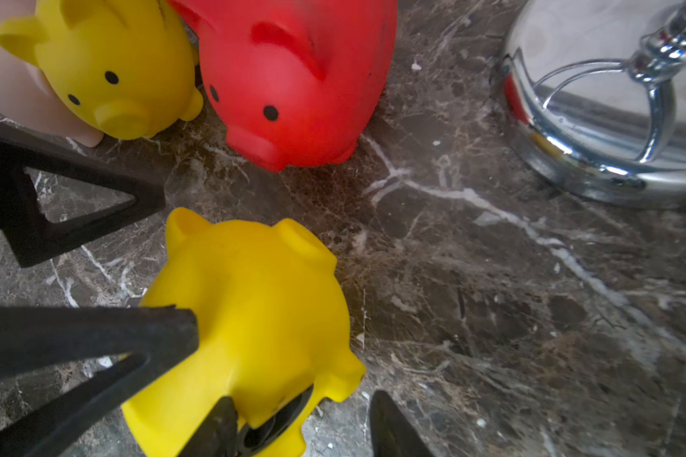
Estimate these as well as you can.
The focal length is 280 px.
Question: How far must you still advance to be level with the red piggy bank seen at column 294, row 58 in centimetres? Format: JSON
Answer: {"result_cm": 7.7}

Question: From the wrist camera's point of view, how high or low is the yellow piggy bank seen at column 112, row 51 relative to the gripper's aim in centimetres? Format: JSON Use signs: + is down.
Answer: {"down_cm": -11.4}

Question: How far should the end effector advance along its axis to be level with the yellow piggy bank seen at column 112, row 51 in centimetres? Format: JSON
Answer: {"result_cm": 14.9}

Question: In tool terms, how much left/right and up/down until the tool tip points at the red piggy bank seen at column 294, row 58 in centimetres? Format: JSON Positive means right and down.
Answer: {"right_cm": -0.5, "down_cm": -10.2}

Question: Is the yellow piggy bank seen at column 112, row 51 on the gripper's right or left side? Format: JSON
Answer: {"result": "left"}

